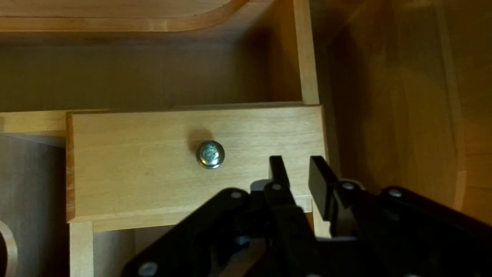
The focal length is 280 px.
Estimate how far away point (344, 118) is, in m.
0.41
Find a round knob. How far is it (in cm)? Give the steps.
Location: (210, 154)
Edges: (205, 168), (216, 141)
Apparent size = sqrt((216 - 205)^2 + (168 - 141)^2) = 29 px
Actual size ≈ 2.3 cm
Depth = focal length * actual size / apparent size = 280 * 2.3 / 29 = 22.2 cm
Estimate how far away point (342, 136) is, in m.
0.42
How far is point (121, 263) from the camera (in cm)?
30.9
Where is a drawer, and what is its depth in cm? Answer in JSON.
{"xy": [165, 166], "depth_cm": 23.5}
